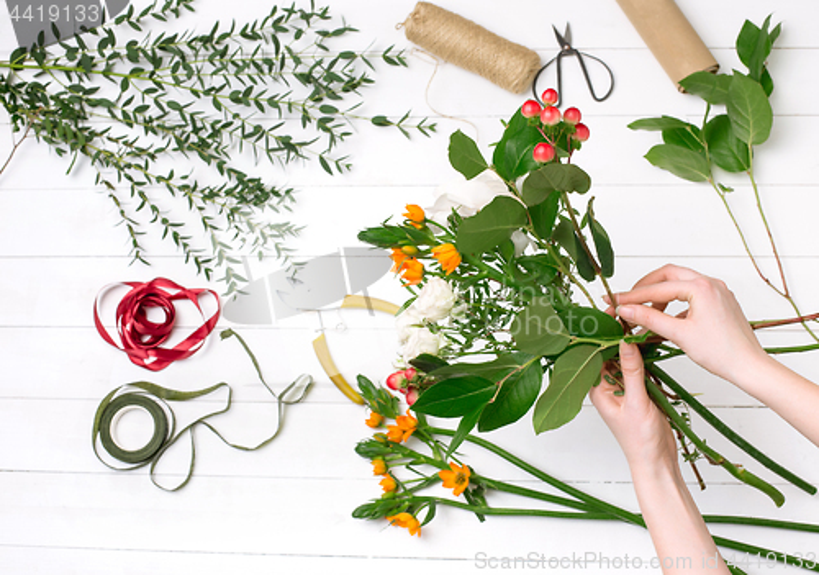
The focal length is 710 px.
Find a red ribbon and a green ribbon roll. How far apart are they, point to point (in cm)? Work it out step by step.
Red ribbon: at (153, 331), depth: about 82.3 cm
Green ribbon roll: at (167, 420), depth: about 81.3 cm
Gap across the image: about 10.3 cm
Depth gap = 82.3 - 81.3 = 1.0 cm
Total distance = sqrt(gap across the image^2 + depth gap^2) = sqrt(10.3^2 + 1.0^2) = 10.3 cm
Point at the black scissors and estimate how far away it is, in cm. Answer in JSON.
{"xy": [580, 56], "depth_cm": 83.3}
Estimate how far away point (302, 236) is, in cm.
83.5
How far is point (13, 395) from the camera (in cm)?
83.9
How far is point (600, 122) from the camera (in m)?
0.828
